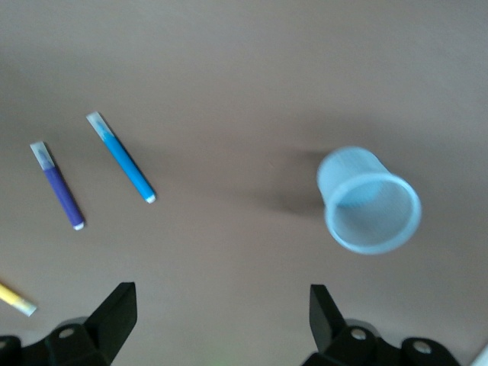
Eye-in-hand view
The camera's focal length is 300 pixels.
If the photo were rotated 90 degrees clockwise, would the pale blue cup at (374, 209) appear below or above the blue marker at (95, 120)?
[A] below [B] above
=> [A]
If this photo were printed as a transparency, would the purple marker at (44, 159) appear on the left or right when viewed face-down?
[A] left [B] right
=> [B]
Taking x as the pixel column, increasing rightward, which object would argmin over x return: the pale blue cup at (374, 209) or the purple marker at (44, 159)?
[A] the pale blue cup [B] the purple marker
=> [B]
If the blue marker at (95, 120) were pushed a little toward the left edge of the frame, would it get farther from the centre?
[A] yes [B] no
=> [A]
